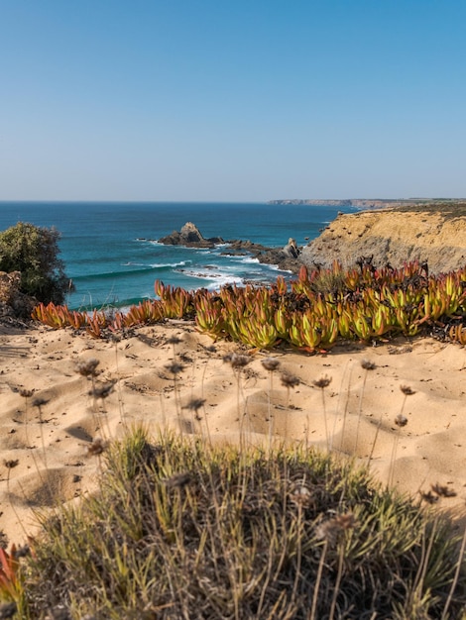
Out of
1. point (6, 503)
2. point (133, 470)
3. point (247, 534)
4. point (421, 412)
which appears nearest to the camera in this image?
point (247, 534)

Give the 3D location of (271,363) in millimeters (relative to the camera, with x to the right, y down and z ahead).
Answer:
(222, 314, 2758)

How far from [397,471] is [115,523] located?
2.09m

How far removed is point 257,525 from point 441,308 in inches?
195

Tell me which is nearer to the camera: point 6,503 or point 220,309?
point 6,503

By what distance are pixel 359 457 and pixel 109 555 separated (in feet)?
7.41

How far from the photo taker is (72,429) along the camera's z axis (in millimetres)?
4422

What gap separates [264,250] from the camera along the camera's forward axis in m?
55.2

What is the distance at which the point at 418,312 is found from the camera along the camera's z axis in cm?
638

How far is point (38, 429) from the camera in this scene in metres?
4.48

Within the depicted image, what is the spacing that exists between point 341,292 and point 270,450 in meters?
4.86

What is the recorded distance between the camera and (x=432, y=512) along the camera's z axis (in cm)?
262

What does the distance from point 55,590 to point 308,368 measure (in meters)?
4.04

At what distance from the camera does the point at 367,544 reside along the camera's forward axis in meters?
2.03

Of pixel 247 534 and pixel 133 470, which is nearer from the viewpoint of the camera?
pixel 247 534

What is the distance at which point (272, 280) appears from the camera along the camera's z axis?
117 ft

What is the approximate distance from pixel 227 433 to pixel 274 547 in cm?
209

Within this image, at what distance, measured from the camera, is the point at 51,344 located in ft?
23.8

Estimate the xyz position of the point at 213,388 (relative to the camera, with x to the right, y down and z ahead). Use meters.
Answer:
(-0.21, 0.87, 5.25)

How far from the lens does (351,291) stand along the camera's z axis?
24.4 ft

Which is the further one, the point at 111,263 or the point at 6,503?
the point at 111,263

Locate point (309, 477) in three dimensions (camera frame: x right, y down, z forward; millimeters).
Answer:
(401, 876, 2471)

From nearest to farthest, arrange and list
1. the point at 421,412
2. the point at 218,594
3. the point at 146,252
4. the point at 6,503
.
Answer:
the point at 218,594
the point at 6,503
the point at 421,412
the point at 146,252
